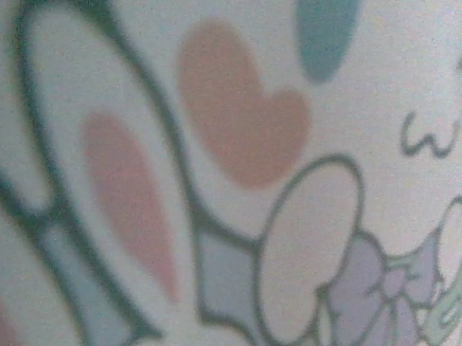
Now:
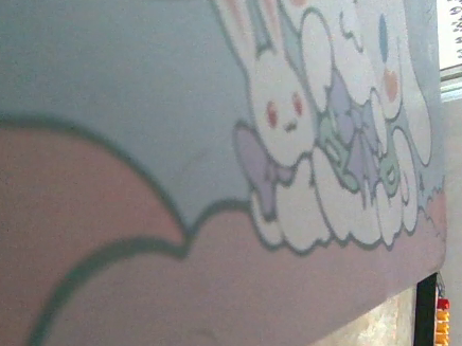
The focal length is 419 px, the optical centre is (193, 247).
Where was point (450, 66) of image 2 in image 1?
out of view
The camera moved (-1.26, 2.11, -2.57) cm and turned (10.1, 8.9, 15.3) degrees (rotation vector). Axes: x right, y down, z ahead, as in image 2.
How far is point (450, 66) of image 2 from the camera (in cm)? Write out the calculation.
Match in image 1: out of view, so can't triangulate
Depth by eye ≈ 63.9 cm
